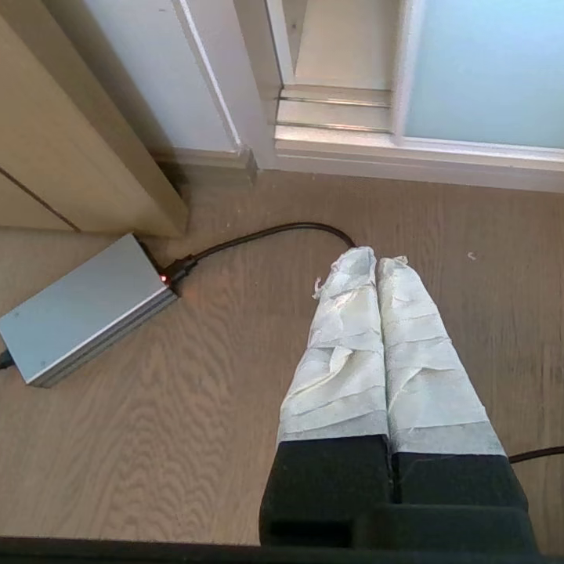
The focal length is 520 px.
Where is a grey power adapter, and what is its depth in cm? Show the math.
Location: (87, 310)
Edges: (14, 359), (154, 266)
Span in the image = √((154 - 14)² + (359 - 266)²) = 168 px
Actual span ≈ 21.0 cm
Depth = focal length × actual span / span in the image = 520 × 21.0 / 168 = 65.0 cm
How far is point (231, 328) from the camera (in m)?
0.70
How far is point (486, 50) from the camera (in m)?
0.52
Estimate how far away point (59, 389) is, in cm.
68.8
